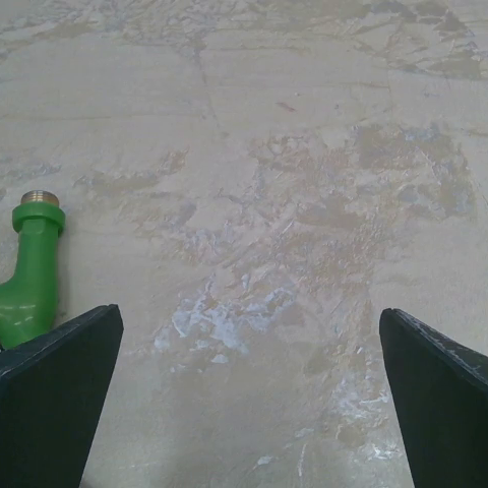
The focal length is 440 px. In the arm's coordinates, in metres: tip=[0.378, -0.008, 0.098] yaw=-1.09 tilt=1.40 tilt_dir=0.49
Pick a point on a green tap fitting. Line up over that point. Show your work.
Green tap fitting: pixel (7, 295)
Going straight down, the gripper lands at: (258, 384)
Error right in the image ≈ -0.123 m
Error up in the image ≈ 0.036 m
Image right, in the arm's axes = (cos(yaw), sin(yaw)) = (cos(-1.09), sin(-1.09)) = (0.462, -0.887)
Image up, in the arm's axes = (-sin(yaw), cos(yaw)) = (0.887, 0.462)
Move = error right × image right + error up × image up = -0.123 × (0.462, -0.887) + 0.036 × (0.887, 0.462) = (-0.025, 0.126) m
Target = tip + move = (0.378, -0.008) + (-0.025, 0.126) = (0.353, 0.118) m
Length of the move = √((-0.025)² + 0.126²) = 0.128 m
Lined up before moving (within 0.02 m)? 0.128 ≥ 0.02, so no
